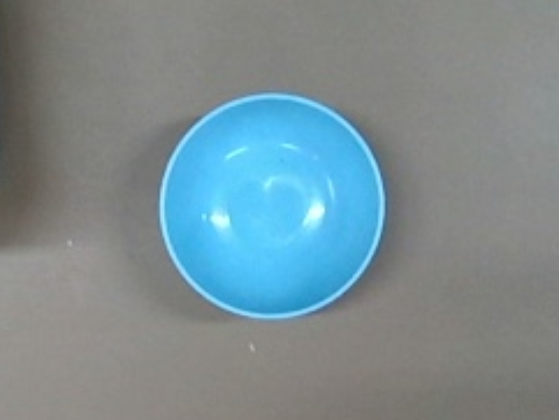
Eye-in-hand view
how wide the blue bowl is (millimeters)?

137 millimeters

